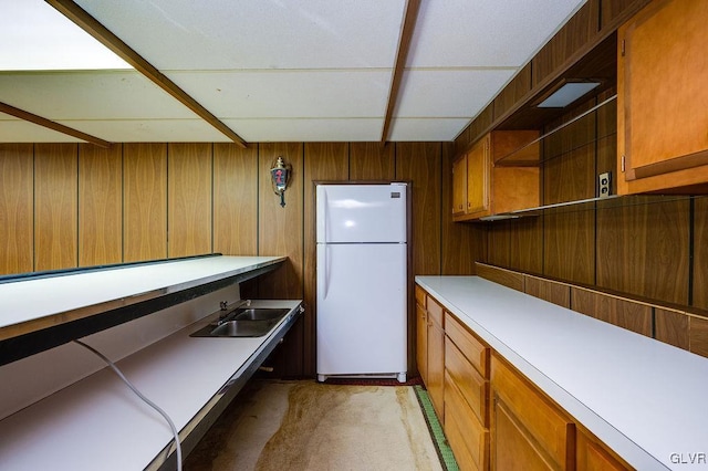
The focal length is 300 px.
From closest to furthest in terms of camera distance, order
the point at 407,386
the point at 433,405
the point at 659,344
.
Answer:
the point at 659,344, the point at 433,405, the point at 407,386

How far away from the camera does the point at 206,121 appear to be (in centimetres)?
233

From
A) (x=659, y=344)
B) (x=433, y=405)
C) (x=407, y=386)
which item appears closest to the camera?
(x=659, y=344)

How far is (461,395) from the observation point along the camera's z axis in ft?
5.26

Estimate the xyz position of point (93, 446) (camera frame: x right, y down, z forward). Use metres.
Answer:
(-0.71, 0.58, 0.83)

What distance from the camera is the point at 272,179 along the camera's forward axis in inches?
116

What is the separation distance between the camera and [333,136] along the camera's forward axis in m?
2.80

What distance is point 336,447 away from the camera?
6.46ft

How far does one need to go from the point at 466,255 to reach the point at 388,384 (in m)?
1.41

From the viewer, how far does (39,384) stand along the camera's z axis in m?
1.05

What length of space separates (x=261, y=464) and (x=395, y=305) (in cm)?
157

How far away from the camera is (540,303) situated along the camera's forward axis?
1743 millimetres

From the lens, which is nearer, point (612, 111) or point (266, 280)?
point (612, 111)

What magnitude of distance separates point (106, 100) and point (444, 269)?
9.79 ft

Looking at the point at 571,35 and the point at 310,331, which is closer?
the point at 571,35

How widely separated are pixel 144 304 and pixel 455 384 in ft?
5.20

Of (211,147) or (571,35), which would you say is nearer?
(571,35)

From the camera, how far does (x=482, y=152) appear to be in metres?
2.17

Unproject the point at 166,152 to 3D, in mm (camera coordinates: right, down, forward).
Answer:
(-1862, -830, 3008)

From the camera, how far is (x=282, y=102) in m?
2.07

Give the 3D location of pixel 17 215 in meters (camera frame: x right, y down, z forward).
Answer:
(-3.34, -0.20, 3.01)

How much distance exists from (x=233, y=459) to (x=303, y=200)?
2.06 m

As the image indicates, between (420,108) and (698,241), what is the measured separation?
1636 mm
